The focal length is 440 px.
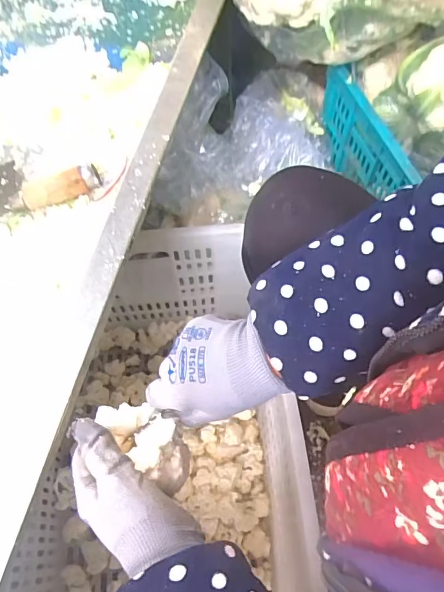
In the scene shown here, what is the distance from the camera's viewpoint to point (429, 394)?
7.11 inches

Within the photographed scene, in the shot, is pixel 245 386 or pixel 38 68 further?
pixel 38 68

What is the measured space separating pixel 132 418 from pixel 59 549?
393mm

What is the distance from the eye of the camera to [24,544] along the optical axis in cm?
53.1

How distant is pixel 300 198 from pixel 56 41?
1.630 feet

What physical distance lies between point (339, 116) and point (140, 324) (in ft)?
1.71

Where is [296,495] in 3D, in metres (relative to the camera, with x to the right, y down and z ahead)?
(0.078, 0.211, 0.452)

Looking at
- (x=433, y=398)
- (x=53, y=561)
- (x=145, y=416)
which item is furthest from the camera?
(x=53, y=561)

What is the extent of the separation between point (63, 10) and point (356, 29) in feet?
1.46

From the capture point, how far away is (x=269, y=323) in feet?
0.97

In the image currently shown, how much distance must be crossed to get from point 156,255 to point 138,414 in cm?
33.0

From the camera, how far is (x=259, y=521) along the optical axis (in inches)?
24.74

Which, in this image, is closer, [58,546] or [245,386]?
[245,386]

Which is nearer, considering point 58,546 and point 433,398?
point 433,398

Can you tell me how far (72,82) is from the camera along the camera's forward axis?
0.60m

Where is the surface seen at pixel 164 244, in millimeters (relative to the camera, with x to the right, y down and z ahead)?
(-82, -72, 626)

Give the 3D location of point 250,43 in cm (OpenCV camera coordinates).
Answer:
(5.4, -48.4, 87.3)

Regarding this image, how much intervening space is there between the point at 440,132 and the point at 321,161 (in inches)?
7.65

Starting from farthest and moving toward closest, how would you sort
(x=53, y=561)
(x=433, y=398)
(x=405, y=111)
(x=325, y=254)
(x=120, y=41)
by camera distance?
(x=405, y=111), (x=120, y=41), (x=53, y=561), (x=325, y=254), (x=433, y=398)

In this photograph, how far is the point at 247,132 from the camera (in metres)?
0.83

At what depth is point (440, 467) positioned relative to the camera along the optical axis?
0.16 metres

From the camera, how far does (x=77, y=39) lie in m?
0.65

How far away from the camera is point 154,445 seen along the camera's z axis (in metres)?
0.33
